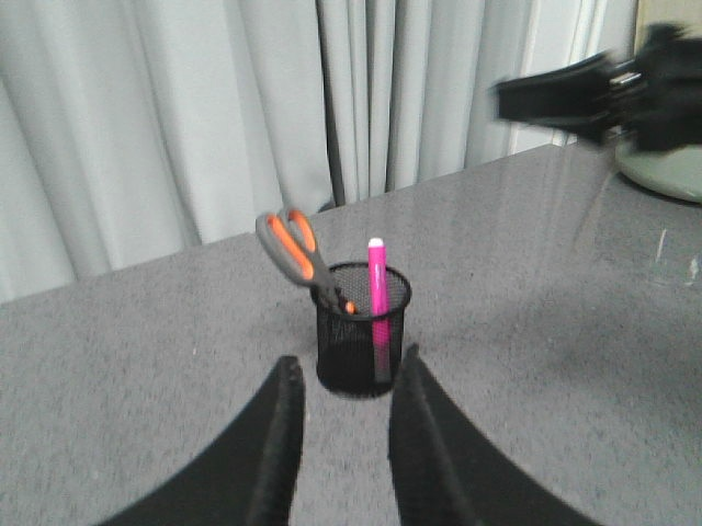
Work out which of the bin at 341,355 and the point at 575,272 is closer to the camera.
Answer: The bin at 341,355, I think.
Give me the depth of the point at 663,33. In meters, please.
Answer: 0.310 meters.
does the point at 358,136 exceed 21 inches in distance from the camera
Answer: Yes
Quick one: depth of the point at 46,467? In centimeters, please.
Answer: 41.8 centimeters or so.
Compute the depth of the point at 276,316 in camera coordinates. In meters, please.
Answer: Depth: 0.584 meters.
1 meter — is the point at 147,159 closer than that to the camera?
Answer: Yes
